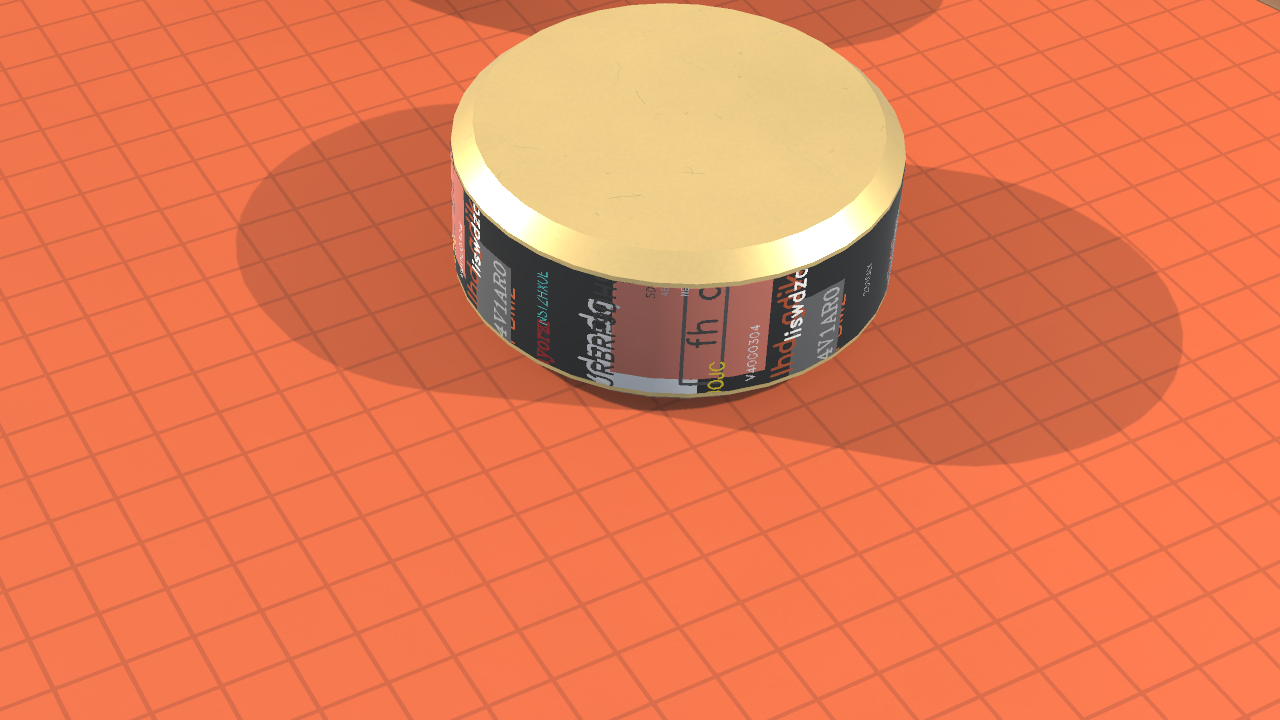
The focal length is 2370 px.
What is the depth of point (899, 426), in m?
0.433
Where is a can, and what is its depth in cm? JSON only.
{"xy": [675, 199], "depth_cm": 42.3}
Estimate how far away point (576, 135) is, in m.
0.436
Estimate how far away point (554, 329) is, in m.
0.428
